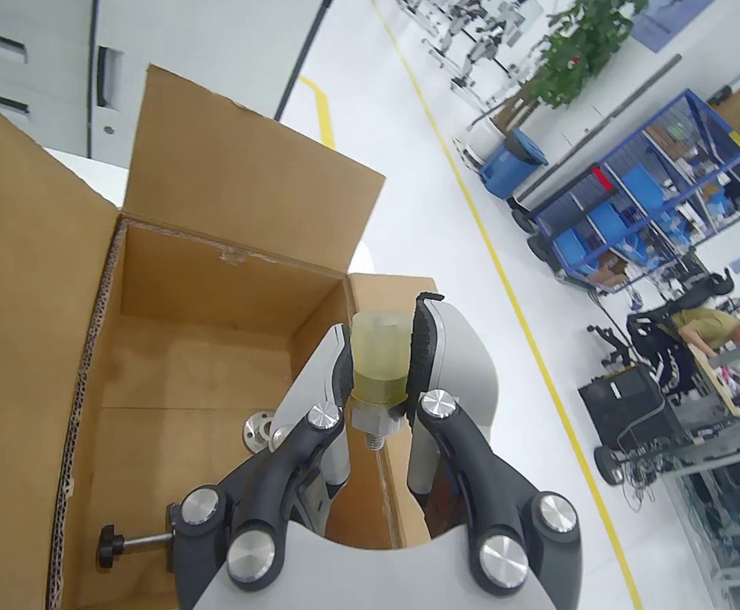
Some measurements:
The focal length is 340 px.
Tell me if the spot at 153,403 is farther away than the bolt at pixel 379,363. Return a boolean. True
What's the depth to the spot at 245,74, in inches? 26.7 inches.
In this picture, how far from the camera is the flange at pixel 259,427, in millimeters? 411 millimeters.
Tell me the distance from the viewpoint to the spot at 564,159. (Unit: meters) 2.853 meters.
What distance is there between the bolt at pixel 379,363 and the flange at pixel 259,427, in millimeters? 355 millimeters.
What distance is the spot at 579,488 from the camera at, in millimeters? 1746 millimeters.
